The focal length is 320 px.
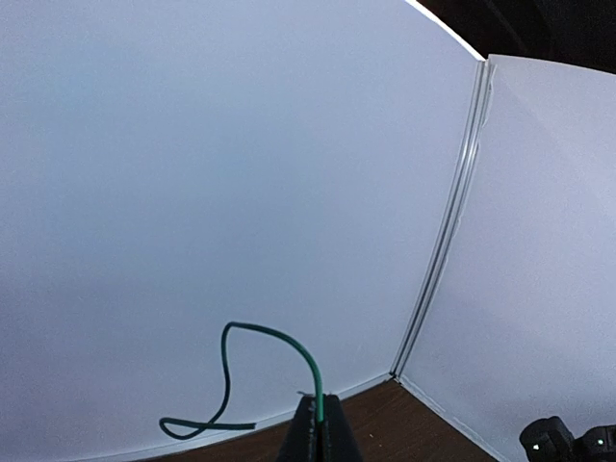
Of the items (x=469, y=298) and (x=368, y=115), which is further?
(x=469, y=298)

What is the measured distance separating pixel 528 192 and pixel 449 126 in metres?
0.246

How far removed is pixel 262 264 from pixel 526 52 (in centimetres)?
312.9

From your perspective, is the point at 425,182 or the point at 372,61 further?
the point at 425,182

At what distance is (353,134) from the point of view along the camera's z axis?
0.545 m

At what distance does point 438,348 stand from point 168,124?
2.783ft

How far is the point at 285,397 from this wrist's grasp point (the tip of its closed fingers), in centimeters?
67.0

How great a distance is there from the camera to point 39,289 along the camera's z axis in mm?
324

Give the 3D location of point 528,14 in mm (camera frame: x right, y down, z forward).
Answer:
(1966, -2086, 2043)

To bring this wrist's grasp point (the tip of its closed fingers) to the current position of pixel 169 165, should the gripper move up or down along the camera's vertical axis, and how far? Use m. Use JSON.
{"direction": "up", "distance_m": 0.152}

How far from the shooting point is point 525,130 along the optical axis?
63.2cm

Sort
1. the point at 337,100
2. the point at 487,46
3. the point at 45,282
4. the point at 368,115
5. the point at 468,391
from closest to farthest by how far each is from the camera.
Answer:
the point at 45,282
the point at 337,100
the point at 368,115
the point at 468,391
the point at 487,46

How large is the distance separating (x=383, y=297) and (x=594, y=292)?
0.503 meters

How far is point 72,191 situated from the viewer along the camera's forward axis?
1.050ft

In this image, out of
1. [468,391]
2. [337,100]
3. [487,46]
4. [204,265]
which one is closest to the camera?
[204,265]

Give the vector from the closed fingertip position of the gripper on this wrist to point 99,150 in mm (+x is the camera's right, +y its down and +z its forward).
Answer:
(-266, -163, 232)

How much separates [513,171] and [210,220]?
67.6cm

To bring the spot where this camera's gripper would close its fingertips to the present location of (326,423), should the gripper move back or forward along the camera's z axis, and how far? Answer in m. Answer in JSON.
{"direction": "back", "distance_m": 0.018}

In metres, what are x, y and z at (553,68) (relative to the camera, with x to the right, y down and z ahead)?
(0.556, -0.402, 0.544)

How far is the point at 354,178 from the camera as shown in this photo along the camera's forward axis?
0.583m

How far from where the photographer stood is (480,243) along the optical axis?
74.7cm

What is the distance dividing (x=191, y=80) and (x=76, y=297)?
13.12 inches

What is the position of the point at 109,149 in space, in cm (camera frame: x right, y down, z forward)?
(-25.5, -11.2, 33.3)

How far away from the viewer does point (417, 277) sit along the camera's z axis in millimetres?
831

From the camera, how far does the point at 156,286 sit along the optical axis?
432 millimetres

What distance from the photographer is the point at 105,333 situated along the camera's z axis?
1.320 feet

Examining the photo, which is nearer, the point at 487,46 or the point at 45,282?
the point at 45,282
